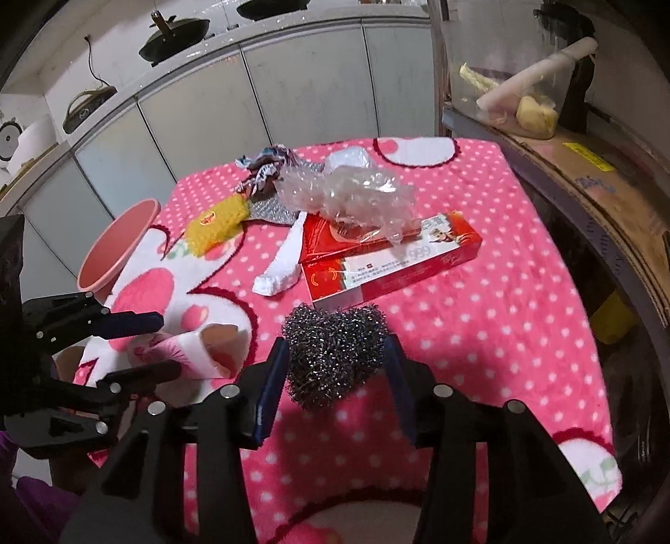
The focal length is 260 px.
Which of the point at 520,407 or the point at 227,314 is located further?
the point at 227,314

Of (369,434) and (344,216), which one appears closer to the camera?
(369,434)

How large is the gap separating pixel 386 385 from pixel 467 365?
0.054 meters

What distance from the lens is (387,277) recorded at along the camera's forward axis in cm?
17.2

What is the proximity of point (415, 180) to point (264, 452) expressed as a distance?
11.43 inches

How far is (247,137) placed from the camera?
766mm

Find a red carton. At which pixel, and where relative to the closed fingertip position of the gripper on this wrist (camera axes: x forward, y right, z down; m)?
[390,260], offset (0.046, 0.036, -0.047)

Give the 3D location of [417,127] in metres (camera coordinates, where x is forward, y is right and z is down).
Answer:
(0.865, 0.322, -0.587)

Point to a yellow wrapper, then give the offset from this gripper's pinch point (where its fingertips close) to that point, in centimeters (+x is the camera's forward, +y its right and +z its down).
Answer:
(216, 224), offset (11.8, -12.7, -9.0)

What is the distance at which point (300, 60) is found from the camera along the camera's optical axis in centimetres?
59.9

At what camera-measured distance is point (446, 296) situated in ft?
0.579

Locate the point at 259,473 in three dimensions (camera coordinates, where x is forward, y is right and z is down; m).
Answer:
(0.118, -0.046, 0.120)

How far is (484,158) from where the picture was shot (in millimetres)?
273

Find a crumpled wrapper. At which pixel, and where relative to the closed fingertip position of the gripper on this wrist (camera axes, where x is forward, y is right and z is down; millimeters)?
[264, 165], offset (123, -78, -155)

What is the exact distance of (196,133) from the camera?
0.695 metres

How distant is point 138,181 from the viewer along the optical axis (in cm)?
73.4

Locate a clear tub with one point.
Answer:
(515, 92)

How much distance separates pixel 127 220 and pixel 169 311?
1.200 ft

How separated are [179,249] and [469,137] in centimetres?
46.8

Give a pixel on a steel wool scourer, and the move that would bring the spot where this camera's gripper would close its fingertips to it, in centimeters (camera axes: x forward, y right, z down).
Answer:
(335,356), offset (-0.3, -0.1, 0.4)

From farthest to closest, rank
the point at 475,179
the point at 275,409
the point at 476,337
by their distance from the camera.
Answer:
the point at 475,179 → the point at 476,337 → the point at 275,409

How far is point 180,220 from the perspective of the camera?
0.310 m
